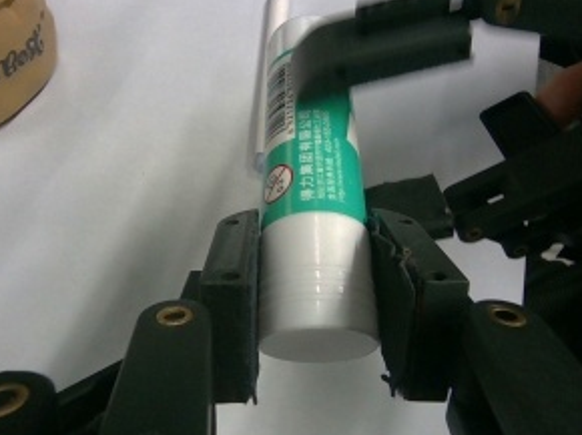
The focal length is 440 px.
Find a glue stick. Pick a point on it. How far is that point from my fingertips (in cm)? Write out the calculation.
Where the fingertips would meet: at (309, 262), depth ~ 11.4 cm
Glue stick: at (316, 297), depth ~ 7.5 cm
Ahead = object depth - fingertip depth = 7.5 - 11.4 = -3.9 cm
Right of the fingertips ~ -0.2 cm
Down from the fingertips ~ 0.4 cm
Total distance = sqrt(ahead**2 + right**2 + down**2) = sqrt((-3.9)**2 + (-0.2)**2 + 0.4**2) = 3.9 cm
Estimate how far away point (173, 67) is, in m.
0.251
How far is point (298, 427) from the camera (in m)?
0.185
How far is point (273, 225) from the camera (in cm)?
8.4
